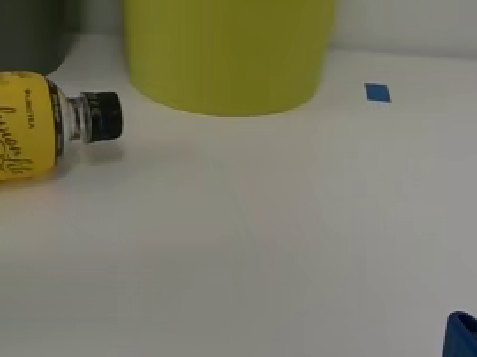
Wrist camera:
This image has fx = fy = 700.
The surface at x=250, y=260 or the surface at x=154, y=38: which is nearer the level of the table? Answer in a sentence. The surface at x=250, y=260 is lower.
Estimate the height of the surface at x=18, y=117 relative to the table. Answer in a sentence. It's 1.9 inches up.
